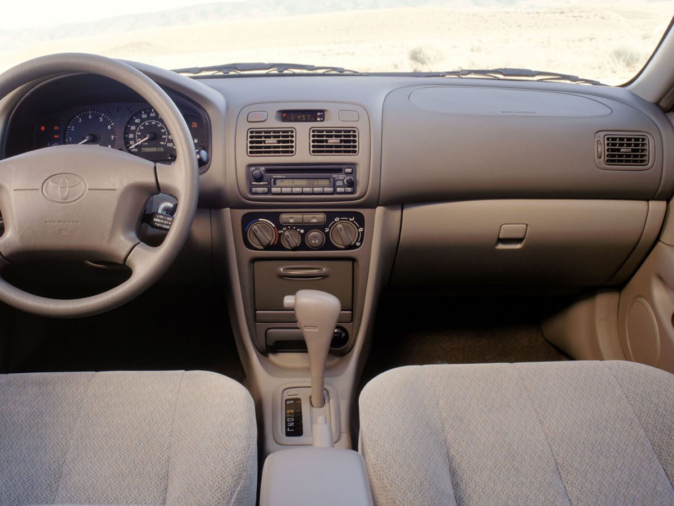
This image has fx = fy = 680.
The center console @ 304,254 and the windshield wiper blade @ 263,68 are 0.4 m apart.
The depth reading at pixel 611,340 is 1.5 m.
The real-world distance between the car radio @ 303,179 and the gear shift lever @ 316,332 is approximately 0.3 m.
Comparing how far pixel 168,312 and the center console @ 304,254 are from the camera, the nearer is the center console @ 304,254.
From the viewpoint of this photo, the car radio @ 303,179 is 1.2 m away.
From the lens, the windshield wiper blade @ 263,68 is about 1.4 m away.
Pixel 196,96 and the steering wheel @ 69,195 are 0.3 m apart.
